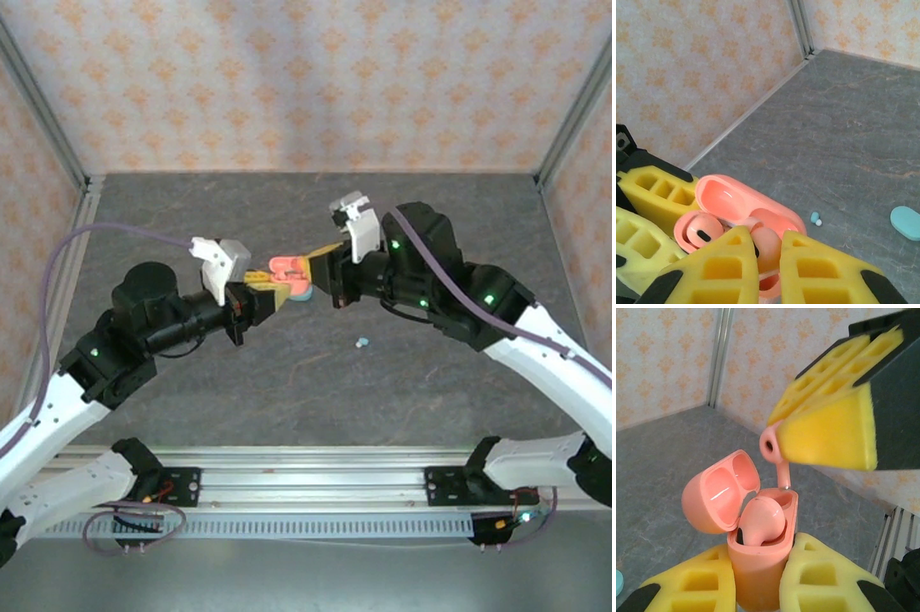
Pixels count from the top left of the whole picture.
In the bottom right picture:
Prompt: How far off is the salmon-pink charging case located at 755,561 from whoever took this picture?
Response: approx. 7 centimetres

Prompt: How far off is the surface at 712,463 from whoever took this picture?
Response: approx. 67 centimetres

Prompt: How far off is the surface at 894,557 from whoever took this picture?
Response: approx. 58 centimetres

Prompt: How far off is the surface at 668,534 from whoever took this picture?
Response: approx. 47 centimetres

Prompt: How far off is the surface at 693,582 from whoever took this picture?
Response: approx. 7 centimetres

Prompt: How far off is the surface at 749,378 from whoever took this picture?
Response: approx. 85 centimetres

